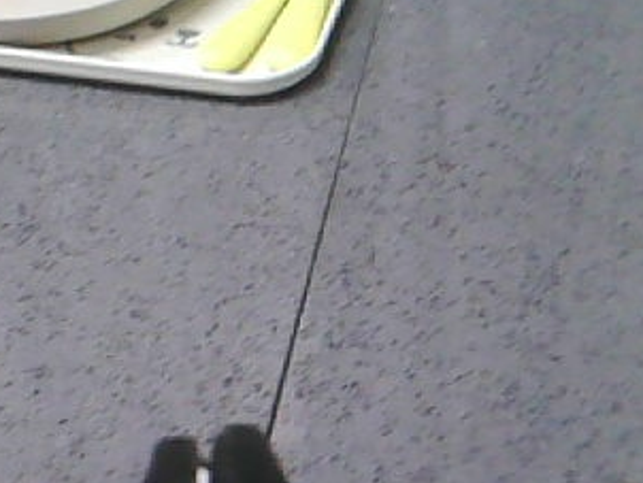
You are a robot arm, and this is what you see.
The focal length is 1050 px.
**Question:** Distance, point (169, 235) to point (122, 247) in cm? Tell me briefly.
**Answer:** 1.9 centimetres

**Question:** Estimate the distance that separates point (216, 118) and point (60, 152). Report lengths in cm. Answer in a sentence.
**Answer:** The distance is about 7.0 centimetres.

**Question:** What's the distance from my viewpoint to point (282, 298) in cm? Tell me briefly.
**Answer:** Somewhere near 37.4 centimetres.

